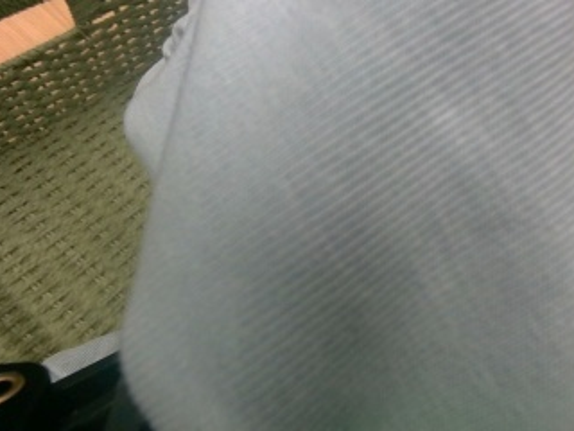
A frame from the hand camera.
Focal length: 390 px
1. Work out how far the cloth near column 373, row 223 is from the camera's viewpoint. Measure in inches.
Looks like 2.1 in.
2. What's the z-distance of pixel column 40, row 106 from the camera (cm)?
I'd say 31.9 cm.
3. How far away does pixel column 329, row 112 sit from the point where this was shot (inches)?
That's 2.1 in.
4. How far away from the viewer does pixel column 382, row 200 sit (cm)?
The depth is 5.2 cm.
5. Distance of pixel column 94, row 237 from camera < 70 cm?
yes
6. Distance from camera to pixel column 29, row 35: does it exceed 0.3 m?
yes
